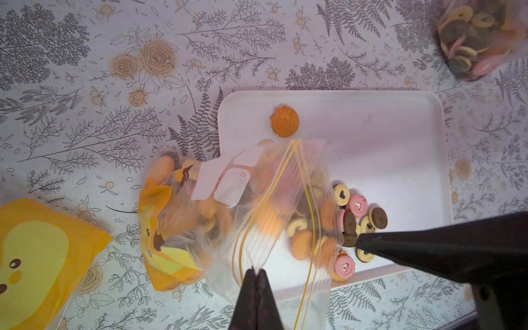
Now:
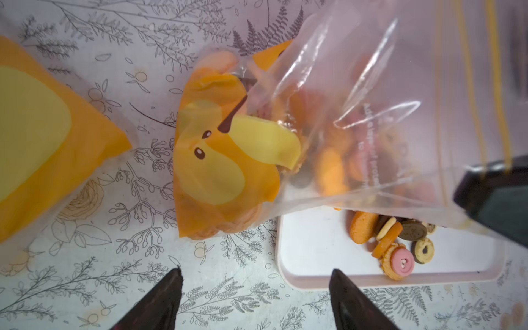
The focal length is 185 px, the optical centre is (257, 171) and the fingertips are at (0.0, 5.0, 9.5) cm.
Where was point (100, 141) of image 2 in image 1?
[89, 247]
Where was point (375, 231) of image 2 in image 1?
[312, 247]
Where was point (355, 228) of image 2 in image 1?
[295, 249]
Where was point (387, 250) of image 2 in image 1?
[329, 259]
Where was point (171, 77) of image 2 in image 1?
[130, 178]
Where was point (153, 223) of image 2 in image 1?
[139, 282]
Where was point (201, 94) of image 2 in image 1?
[149, 200]
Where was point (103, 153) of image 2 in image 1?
[92, 254]
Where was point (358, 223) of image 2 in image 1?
[296, 245]
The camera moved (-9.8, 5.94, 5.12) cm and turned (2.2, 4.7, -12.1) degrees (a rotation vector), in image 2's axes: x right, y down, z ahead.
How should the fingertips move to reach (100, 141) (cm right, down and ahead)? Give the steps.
In image 1: (89, 247)
Lens distortion: small, but non-square pixels can throw off triangulation
Depth by eye ≈ 12.4 cm
Right of the camera = (x − centre x) × depth / focal length = (100 − 257) × 12.4 / 185 = -10.5 cm
Down from the camera = (y − centre y) × depth / focal length = (141 − 171) × 12.4 / 185 = -2.0 cm
Offset = (right, down, depth) − fingertips = (-10.5, -2.0, 12.4) − (0.0, 5.0, 9.5) = (-10.5, -7.0, 2.9) cm
Between the fingers? no
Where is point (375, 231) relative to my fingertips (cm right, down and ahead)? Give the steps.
In image 1: (312, 247)
Lens distortion: small
Without the rotation = (312, 247) rotated by (-2.2, -4.7, 12.1) degrees = (279, 262)
Parallax in x = 279 − 375 = -96 px
Pixels from centre = 279 − 257 = 22 px
Depth = (focal length × move right − pixels from centre × move ahead) / parallax = (185 × (-9.8) − 22 × 5.12) / (-96) = (-1813 − 112.64) / (-96) = -1925.64 / (-96) = 20.1 cm
Right of the camera ≈ 12.9 cm
Down from the camera ≈ 6.1 cm
Offset = (right, down, depth) − fingertips = (12.9, 6.1, 20.1) − (0.0, 5.0, 9.5) = (12.9, 1.1, 10.6) cm
Between the fingers? no
